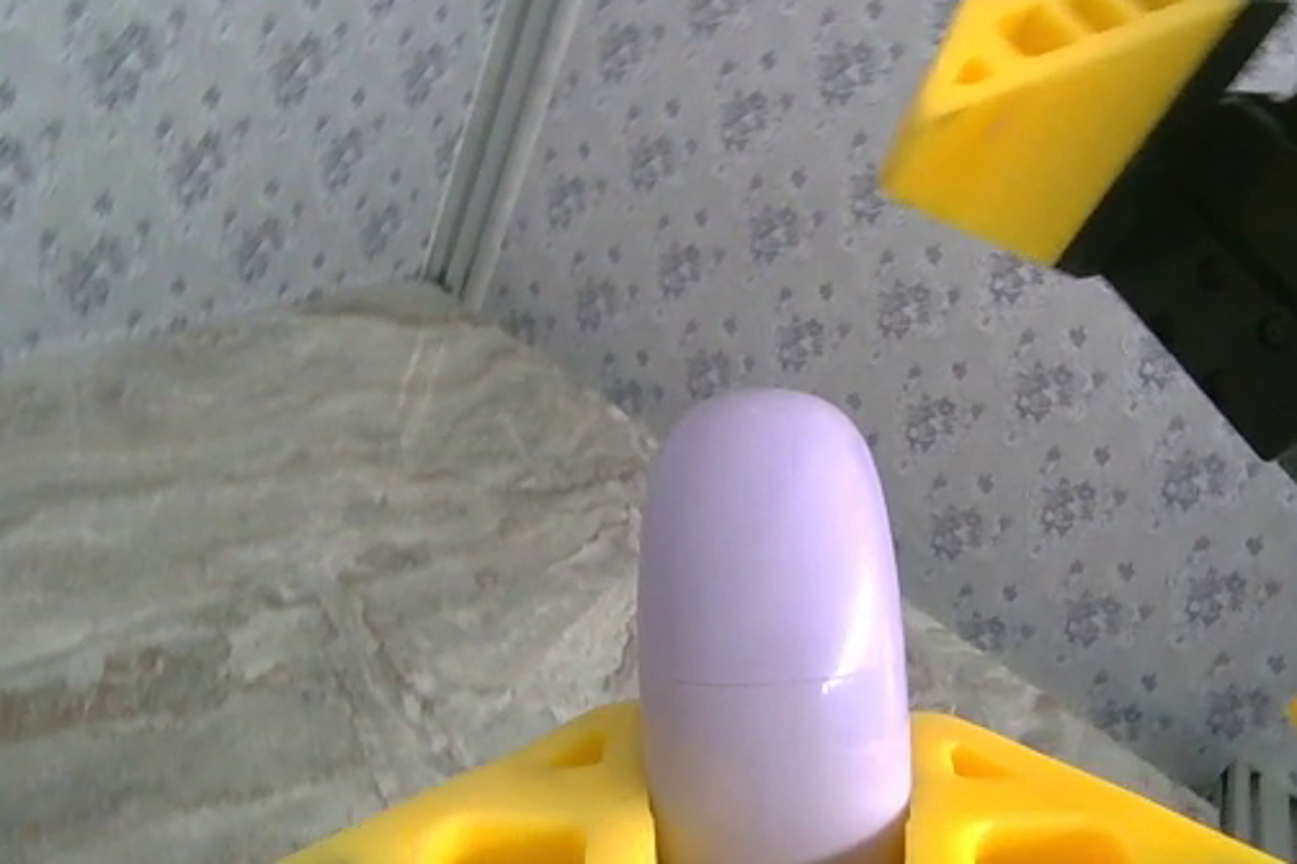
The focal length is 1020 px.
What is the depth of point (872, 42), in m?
0.706
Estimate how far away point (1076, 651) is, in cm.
75.1
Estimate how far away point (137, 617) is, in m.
0.448
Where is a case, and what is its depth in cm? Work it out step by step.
Position in the image: (774, 679)
Endpoints: (639, 691), (907, 672)
Size in the image = sqrt((907 - 639)^2 + (691 - 672)^2) = 269 px
True size ≈ 1.9 cm
Distance = focal length * true size / size in the image = 1020 * 1.9 / 269 = 7.2 cm
